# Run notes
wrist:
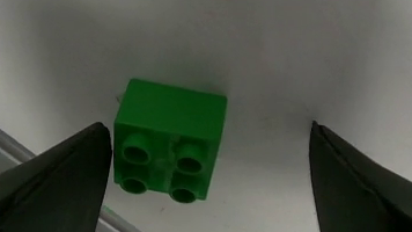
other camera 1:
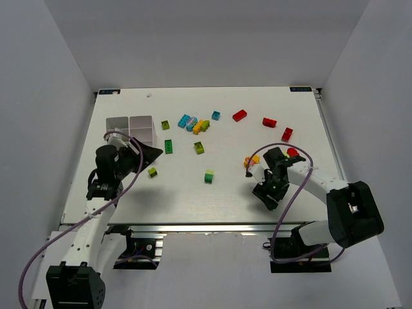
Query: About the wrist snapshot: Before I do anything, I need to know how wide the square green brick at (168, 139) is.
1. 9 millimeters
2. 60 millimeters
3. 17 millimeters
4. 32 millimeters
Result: 4
